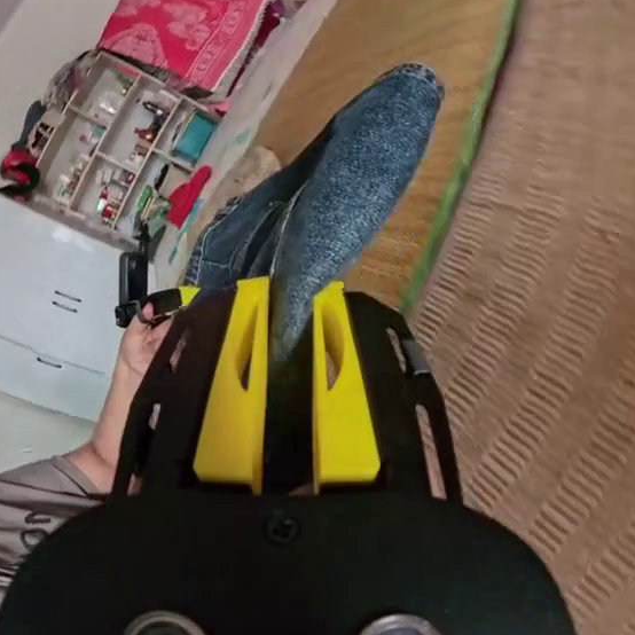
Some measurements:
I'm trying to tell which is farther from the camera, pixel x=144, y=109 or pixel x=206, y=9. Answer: Pixel x=144, y=109, I'd say.
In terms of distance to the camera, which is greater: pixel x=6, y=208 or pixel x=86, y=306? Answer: Pixel x=86, y=306 is the farther one.
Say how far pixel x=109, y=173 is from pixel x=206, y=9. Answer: Straight line: 1.63 m.
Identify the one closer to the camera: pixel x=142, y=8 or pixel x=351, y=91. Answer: The closer one is pixel x=351, y=91.
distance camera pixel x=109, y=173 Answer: It's 2.36 m away.
